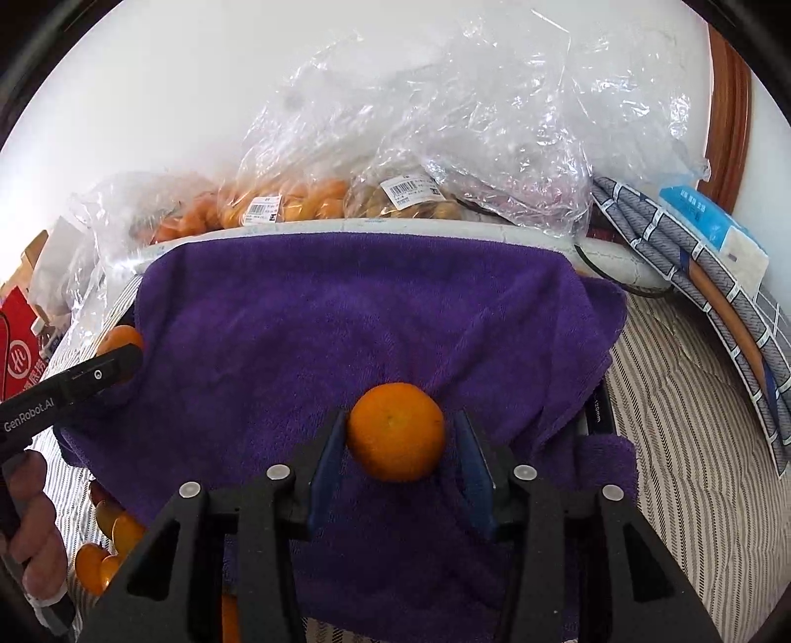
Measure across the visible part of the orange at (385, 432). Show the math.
Actual span ≈ 3.4 cm
Endpoints: (347, 432), (444, 432)
Apparent span = 444 - 347 = 97 px
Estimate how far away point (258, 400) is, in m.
0.15
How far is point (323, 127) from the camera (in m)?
0.27
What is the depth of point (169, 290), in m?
0.21
